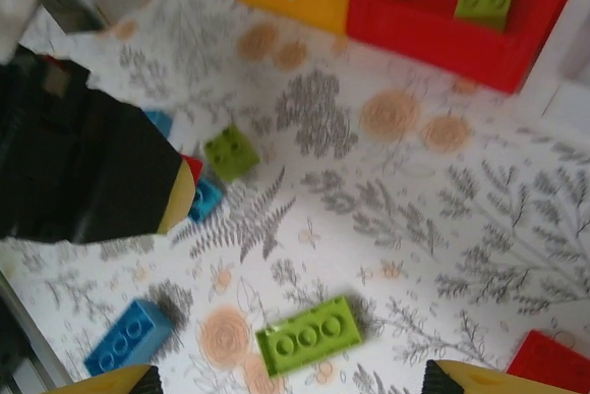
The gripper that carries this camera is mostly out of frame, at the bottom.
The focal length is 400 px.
**Question:** Would lining up on the lime green brick at pixel column 231, row 156 mean heading right? Format: JSON
**Answer:** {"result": false}

**Question:** In the left-right direction, how far is the blue brick at pixel column 207, row 194 from the fingers in mm? Format: JSON Count left as positive.
**Answer:** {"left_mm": 62}

